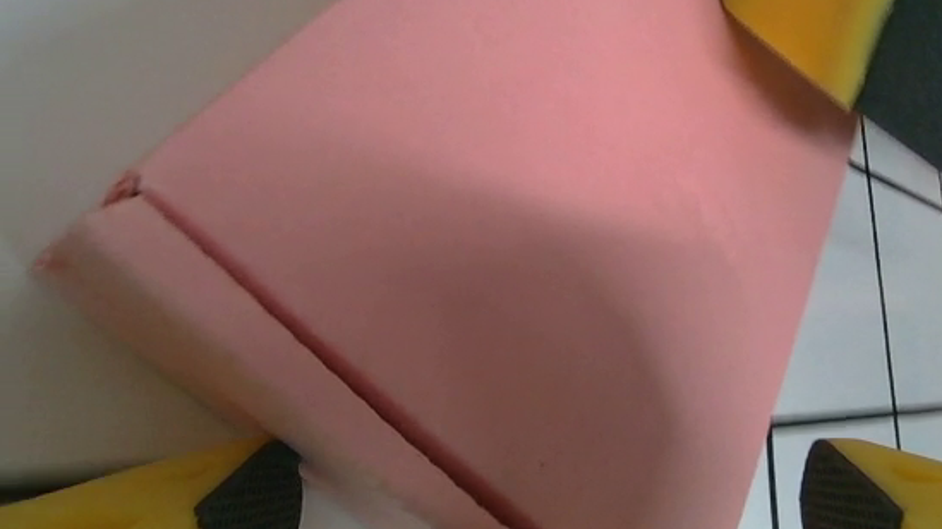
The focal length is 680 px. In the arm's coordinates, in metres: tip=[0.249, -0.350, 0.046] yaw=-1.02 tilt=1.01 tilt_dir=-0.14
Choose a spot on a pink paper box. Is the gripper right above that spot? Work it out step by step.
Pink paper box: at (488, 244)
Where the gripper would land: (550, 469)
Gap right in the picture ≈ -0.015 m
Gap up in the picture ≈ 0.029 m
Picture right, in the arm's axes = (cos(yaw), sin(yaw)) = (cos(-1.02), sin(-1.02)) = (0.523, -0.852)
Picture up, in the arm's axes = (-sin(yaw), cos(yaw)) = (0.852, 0.523)
Move = gap right × picture right + gap up × picture up = -0.015 × (0.523, -0.852) + 0.029 × (0.852, 0.523) = (0.017, 0.028) m
Target = tip + move = (0.249, -0.350) + (0.017, 0.028) = (0.266, -0.322) m
Length of the move = √(0.017² + 0.028²) = 0.033 m
Lined up (within 0.02 m)? 0.033 ≥ 0.02, so no
